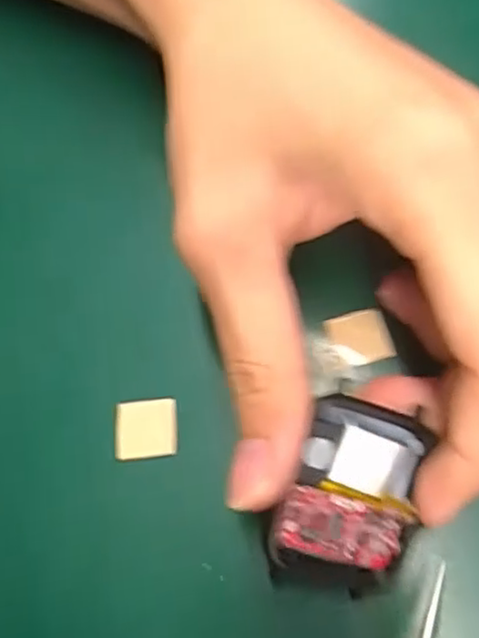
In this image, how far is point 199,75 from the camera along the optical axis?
0.169 meters

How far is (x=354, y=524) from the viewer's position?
16.5 cm

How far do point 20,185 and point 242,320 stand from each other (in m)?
0.112

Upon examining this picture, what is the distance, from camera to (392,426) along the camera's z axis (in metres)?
0.167

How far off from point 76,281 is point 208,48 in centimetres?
8.4

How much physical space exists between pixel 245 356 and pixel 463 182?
0.208 feet

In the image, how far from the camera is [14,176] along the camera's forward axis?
0.231m

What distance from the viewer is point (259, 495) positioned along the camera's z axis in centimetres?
15.4

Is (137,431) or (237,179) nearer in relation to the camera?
(237,179)

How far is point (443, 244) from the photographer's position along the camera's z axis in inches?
5.17

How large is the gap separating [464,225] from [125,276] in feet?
0.375

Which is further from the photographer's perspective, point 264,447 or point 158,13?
point 158,13

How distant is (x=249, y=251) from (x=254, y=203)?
0.45 inches

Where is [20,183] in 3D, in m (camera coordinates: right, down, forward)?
(-0.072, -0.045, 0.229)

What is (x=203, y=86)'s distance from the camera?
167 mm

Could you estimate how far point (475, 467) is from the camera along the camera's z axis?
14.3cm

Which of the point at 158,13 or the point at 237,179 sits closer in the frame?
the point at 237,179

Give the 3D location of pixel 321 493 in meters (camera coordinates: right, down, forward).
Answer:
(0.020, 0.042, 0.163)

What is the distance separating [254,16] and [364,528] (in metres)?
0.131

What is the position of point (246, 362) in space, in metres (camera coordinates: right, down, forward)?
(0.002, 0.010, 0.158)

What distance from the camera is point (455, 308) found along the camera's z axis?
0.439 ft
